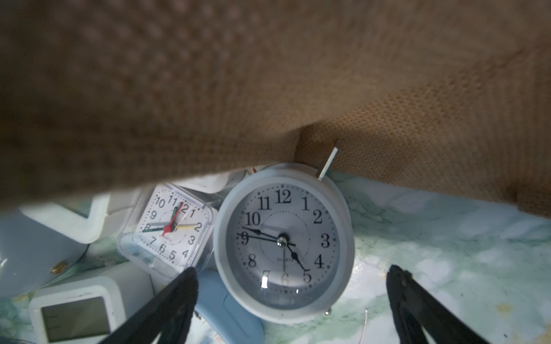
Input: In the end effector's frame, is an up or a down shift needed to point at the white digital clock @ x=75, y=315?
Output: Down.
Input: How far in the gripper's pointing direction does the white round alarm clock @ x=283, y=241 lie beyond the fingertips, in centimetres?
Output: 2.1 centimetres.
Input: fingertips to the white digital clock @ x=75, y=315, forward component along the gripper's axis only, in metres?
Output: 0.022 metres.
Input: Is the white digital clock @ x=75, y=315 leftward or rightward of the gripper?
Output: Left.
